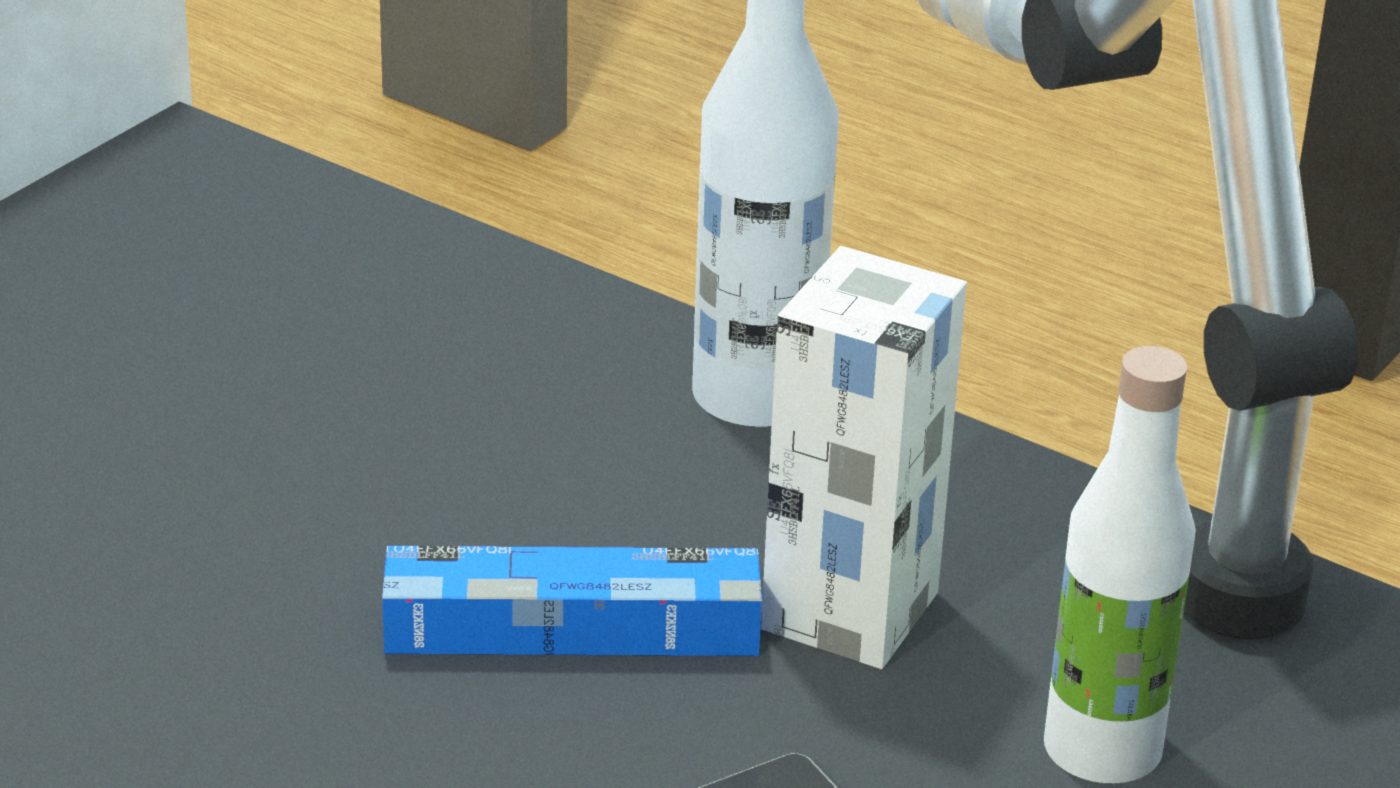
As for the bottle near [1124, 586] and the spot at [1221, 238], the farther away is the spot at [1221, 238].
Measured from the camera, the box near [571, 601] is 5.3ft away.
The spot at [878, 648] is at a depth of 5.3ft.
